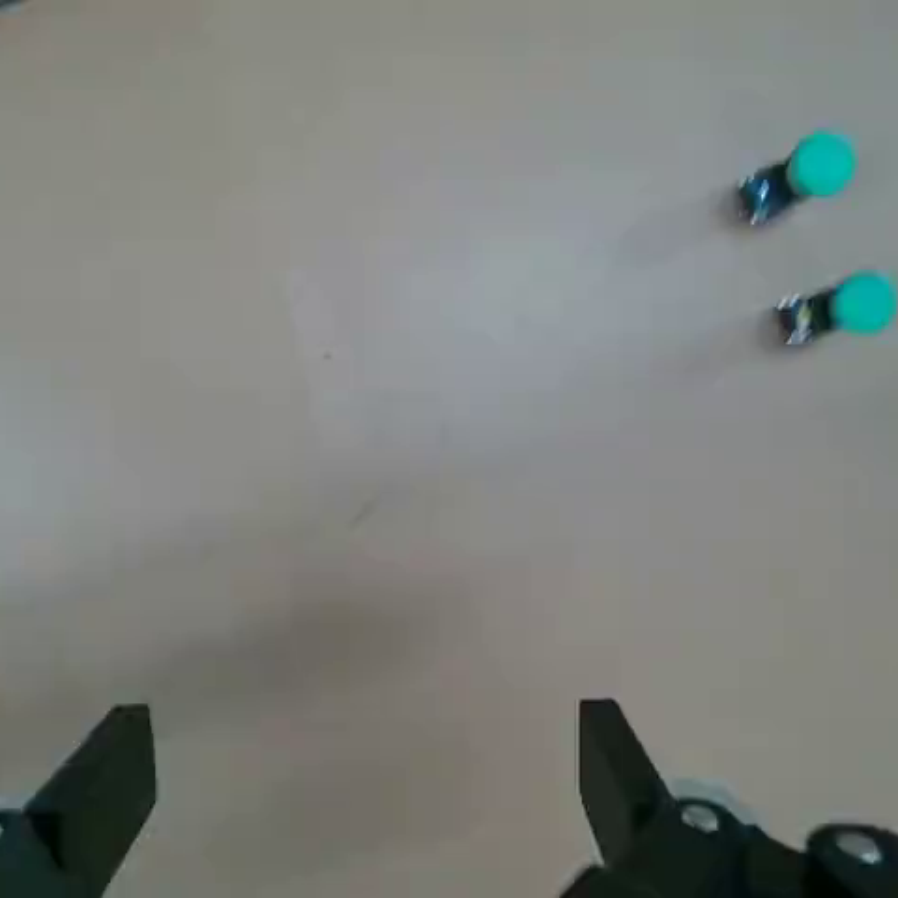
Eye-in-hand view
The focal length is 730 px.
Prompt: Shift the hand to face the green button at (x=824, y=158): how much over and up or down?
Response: Right 255 millimeters, up 198 millimeters.

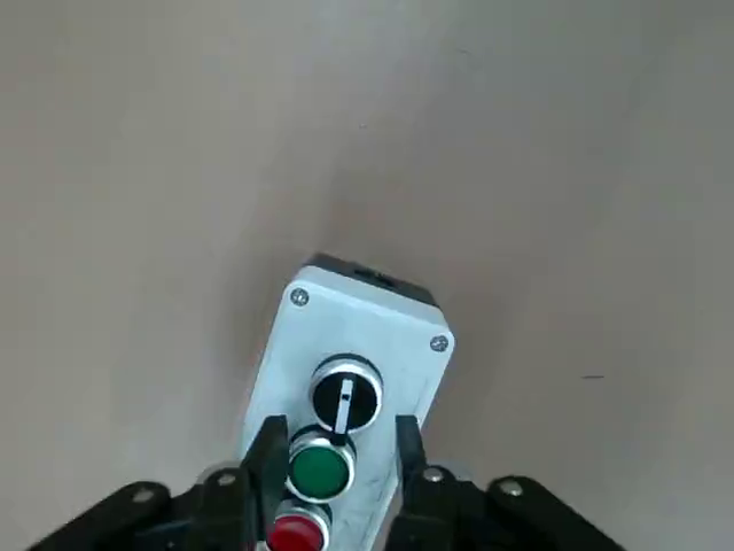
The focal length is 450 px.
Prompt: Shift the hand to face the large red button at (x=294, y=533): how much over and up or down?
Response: Left 21 millimeters, down 48 millimeters.

